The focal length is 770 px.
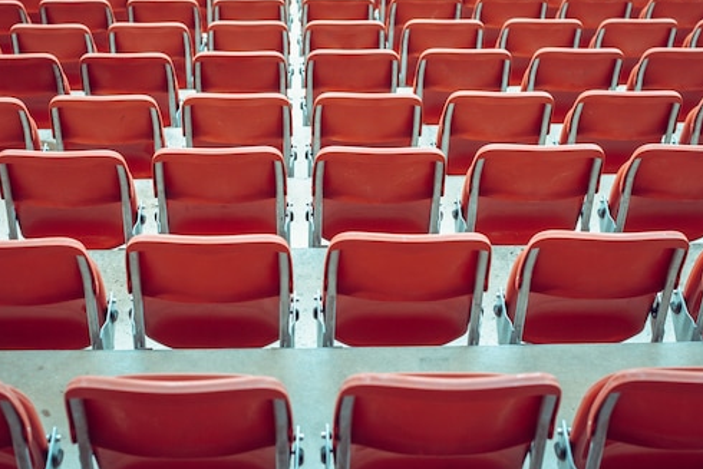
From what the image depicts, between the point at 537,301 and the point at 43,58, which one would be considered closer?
the point at 537,301

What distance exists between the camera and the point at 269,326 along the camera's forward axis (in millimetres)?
2354

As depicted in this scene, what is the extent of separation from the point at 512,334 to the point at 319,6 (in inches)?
123

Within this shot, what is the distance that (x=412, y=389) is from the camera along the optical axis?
4.71 ft

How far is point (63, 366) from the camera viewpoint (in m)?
2.18

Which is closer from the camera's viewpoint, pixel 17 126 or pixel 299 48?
pixel 17 126

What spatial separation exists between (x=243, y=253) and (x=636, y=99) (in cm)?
201

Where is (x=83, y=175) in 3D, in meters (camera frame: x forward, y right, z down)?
(2.67, -0.95, -0.21)

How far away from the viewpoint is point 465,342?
2653mm

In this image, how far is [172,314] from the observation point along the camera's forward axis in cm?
229

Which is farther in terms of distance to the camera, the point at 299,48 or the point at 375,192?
the point at 299,48

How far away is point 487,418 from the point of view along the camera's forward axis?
1.62 meters

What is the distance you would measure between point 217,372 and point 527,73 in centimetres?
252

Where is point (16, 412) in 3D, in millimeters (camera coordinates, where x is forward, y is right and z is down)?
(1493, -659, 350)

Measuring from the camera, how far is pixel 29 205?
2.77 meters

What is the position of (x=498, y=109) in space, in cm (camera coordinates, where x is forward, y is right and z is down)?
(326, 62, -53)

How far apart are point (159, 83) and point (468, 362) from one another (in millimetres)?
2421

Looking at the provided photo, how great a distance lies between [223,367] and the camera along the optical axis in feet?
7.17

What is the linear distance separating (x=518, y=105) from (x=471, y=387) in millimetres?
2037

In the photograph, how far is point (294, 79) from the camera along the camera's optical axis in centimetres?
518

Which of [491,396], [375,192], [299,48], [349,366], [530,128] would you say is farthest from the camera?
[299,48]

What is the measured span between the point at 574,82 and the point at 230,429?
3042mm

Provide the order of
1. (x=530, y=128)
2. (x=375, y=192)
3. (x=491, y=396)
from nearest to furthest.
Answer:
(x=491, y=396) → (x=375, y=192) → (x=530, y=128)
